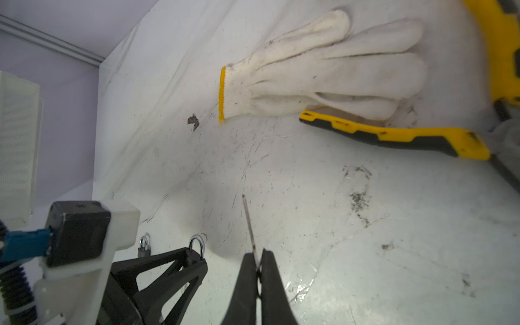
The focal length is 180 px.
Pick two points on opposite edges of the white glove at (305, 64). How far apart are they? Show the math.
Actual span ~ 21.2 cm
Edge pixels: (227, 64), (425, 65)
Span in pixels = sqrt((425 - 227)**2 + (65 - 64)**2) = 198 px
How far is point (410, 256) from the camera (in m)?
0.134
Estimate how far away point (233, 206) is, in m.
0.236
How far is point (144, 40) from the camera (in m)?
0.422
